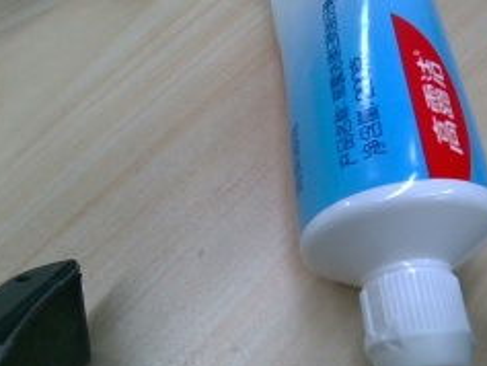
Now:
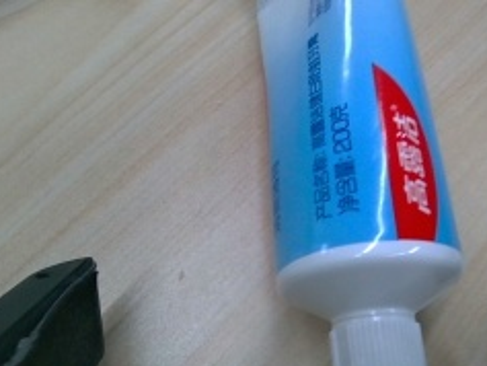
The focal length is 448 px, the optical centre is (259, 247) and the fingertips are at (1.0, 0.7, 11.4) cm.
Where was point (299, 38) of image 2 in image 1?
[313, 4]
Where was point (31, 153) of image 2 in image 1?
[51, 141]
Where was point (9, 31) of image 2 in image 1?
[30, 32]
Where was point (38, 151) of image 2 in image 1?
[57, 139]
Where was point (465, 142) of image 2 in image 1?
out of view
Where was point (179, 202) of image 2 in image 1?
[198, 181]
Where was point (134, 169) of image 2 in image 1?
[152, 152]
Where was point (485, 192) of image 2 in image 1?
out of view
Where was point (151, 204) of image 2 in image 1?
[168, 184]
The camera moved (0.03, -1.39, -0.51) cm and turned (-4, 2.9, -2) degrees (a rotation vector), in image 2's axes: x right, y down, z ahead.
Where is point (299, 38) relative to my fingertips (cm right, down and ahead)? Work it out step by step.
Match in image 1: (313, 4)
Lens distortion: small
Without the rotation = (313, 4) rotated by (4, -2.9, 2) degrees = (301, -35)
Disparity in y = -35 - 38 = -73 px
Pixels from centre = -35 - 247 = -282 px
Depth = (focal length × move down - pixels from centre × move ahead) / disparity = (448 × (-1.39) - (-282) × (-0.51)) / (-73) = (-622.72 - 143.82) / (-73) = -766.54 / (-73) = 10.5 cm
Right of the camera = (x - centre x) × depth / focal length = (299 - 259) × 10.5 / 448 = 0.9 cm
Down from the camera = (y - centre y) × depth / focal length = (38 - 247) × 10.5 / 448 = -4.9 cm
Offset = (right, down, depth) - fingertips = (0.9, -4.9, 10.5) - (1.0, 0.7, 11.4) = (-0.1, -5.6, -0.9) cm
If I closed now, would that point be between the fingertips? no
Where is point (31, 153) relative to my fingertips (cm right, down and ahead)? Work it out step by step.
Match in image 1: (51, 141)
Lens distortion: small
Without the rotation = (51, 141) rotated by (4, -2.9, 2) degrees = (23, 96)
Disparity in y = 96 - 153 = -57 px
Pixels from centre = 96 - 247 = -151 px
Depth = (focal length × move down - pixels from centre × move ahead) / disparity = (448 × (-1.39) - (-151) × (-0.51)) / (-57) = (-622.72 - 77.01) / (-57) = -699.73 / (-57) = 12.3 cm
Right of the camera = (x - centre x) × depth / focal length = (31 - 259) × 12.3 / 448 = -6.3 cm
Down from the camera = (y - centre y) × depth / focal length = (153 - 247) × 12.3 / 448 = -2.6 cm
Offset = (right, down, depth) - fingertips = (-6.3, -2.6, 12.3) - (1.0, 0.7, 11.4) = (-7.3, -3.3, 0.9) cm
If I closed now, would that point be between the fingertips? no
